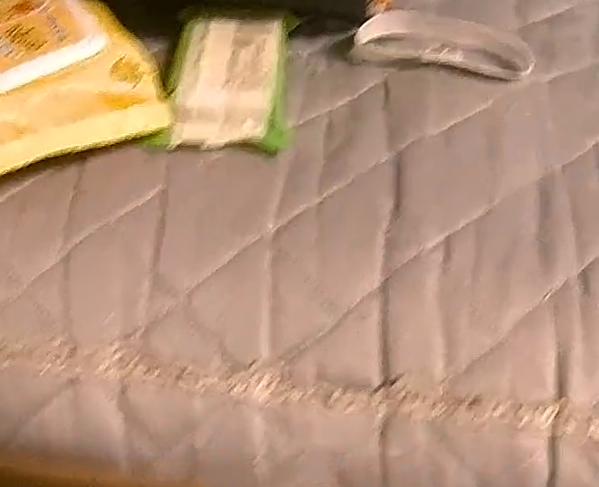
Operator: How far off is the surface at (x=540, y=83) from whoever took this picture (inches)? No need to be exact. Tell me briefly.
Robot: Depth: 13 inches.
Operator: dist the surface at (x=584, y=244) to the surface at (x=542, y=458) (inches)? No need to be exact. Tell me briefly.
Robot: approx 4 inches
Operator: depth of the surface at (x=321, y=441)
Measure in inches. No need to be exact. Tell me briefly.
Robot: Depth: 10 inches.
Operator: Which is the far one, the surface at (x=292, y=103) or the surface at (x=47, y=98)? Answer in a sentence.
Robot: The more distant is the surface at (x=292, y=103).
Operator: Camera distance of the surface at (x=542, y=458) (inches)? No need to be exact. Tell me briefly.
Robot: Roughly 9 inches.
Operator: Please estimate how far the surface at (x=540, y=83) lies from the surface at (x=47, y=98). Measure in inches. No need to be exact. Tell me briefly.
Robot: Looks like 9 inches.
Operator: Where along the depth axis is the surface at (x=82, y=223), counting from the camera (inches)? No need to be exact. Answer in a sentence.
Robot: The surface at (x=82, y=223) sits about 10 inches away.
Operator: How far is the surface at (x=321, y=441) to the surface at (x=82, y=223) (inches)? No need to be exact. Tell me briefly.
Robot: ~5 inches
